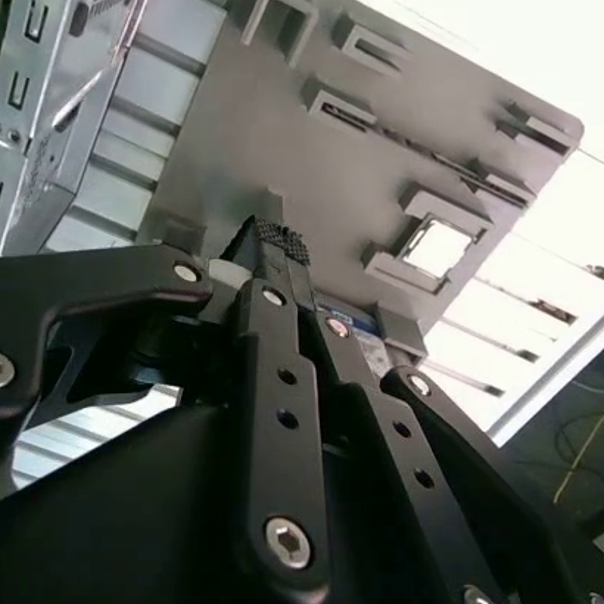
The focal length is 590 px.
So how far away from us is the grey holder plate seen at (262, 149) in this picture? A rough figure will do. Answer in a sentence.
I'd estimate 36 cm.
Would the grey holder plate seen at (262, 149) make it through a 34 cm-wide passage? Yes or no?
Yes
